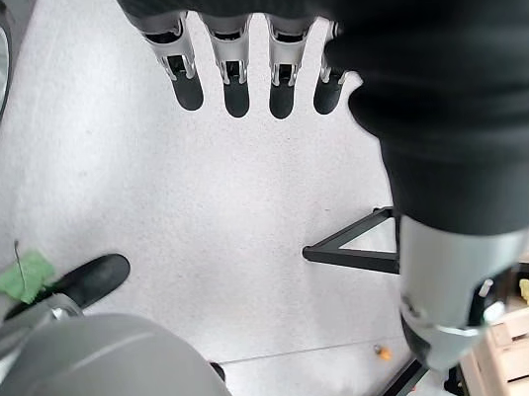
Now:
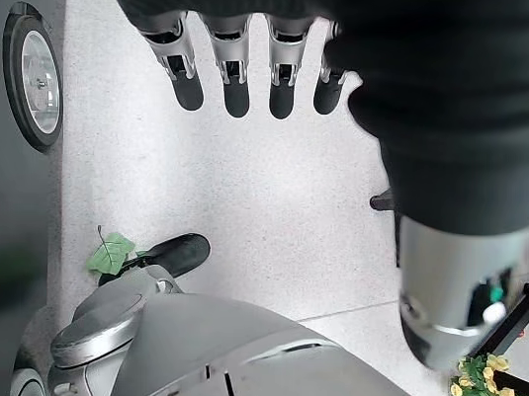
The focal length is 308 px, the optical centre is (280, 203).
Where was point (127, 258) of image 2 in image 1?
[43, 283]
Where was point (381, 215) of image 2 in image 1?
[310, 265]
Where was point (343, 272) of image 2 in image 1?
[268, 317]
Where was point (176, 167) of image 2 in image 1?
[119, 189]
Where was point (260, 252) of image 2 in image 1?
[190, 288]
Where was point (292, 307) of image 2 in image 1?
[211, 348]
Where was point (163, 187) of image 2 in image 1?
[100, 207]
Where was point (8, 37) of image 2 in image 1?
out of view
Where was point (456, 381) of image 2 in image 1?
out of view
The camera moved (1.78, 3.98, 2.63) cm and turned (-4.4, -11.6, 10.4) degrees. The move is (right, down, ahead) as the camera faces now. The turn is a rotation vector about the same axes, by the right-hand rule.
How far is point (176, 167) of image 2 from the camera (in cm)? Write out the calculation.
In image 1: (119, 189)
Lens distortion: small
Corrected for the turn = (119, 189) rotated by (4.4, 11.6, -10.4) degrees = (189, 189)
Disparity in y = 189 - 167 = 22 px
Pixels from centre = 189 - 203 = -14 px
Depth = (focal length * move down - pixels from centre * move ahead) / disparity = (308 * 3.98 - (-14) * 2.63) / 22 = (1225.84 - (-36.82)) / 22 = 1262.66 / 22 = 57.4 cm
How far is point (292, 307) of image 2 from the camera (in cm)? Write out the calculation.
In image 1: (211, 348)
Lens distortion: small
Corrected for the turn = (211, 348) rotated by (4.4, 11.6, -10.4) degrees = (299, 322)
Disparity in y = 322 - 307 = 15 px
Pixels from centre = 322 - 203 = 119 px
Depth = (focal length * move down - pixels from centre * move ahead) / disparity = (308 * 3.98 - 119 * 2.63) / 15 = (1225.84 - 312.97) / 15 = 912.87 / 15 = 60.9 cm
